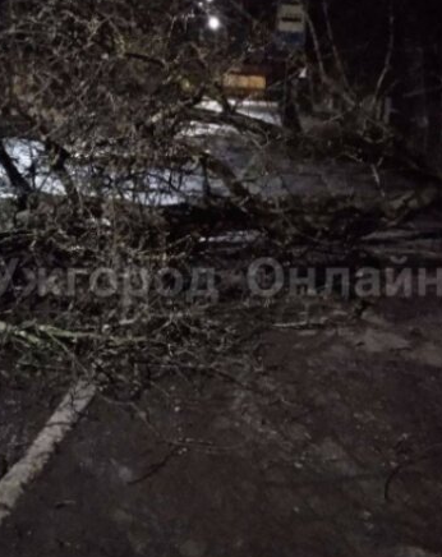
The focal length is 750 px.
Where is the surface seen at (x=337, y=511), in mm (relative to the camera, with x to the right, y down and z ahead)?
(542, 1072, 3634)

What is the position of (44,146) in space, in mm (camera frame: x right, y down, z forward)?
(-1421, -1061, 5949)

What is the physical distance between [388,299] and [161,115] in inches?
102

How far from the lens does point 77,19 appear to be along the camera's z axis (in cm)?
583

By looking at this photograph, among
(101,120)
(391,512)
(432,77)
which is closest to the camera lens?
(391,512)

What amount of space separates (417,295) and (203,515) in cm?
391

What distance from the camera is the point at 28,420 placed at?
440 cm

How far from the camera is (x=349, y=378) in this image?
5.07 m

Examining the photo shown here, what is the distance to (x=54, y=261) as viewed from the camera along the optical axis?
6014 millimetres

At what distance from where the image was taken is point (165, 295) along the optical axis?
215 inches

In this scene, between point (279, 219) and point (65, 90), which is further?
point (279, 219)

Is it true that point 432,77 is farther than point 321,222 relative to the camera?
Yes

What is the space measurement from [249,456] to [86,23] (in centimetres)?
375

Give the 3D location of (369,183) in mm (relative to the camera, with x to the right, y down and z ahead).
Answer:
(2676, -1715, 13417)

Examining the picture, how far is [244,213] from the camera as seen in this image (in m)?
7.36

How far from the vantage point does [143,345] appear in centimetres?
514

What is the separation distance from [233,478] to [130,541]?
677 mm

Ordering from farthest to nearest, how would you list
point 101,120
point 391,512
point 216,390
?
point 101,120 → point 216,390 → point 391,512

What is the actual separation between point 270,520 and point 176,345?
182 centimetres

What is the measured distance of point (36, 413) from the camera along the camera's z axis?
14.7ft

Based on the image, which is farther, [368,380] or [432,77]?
[432,77]

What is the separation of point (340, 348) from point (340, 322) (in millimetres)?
558

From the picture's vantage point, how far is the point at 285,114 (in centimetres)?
933
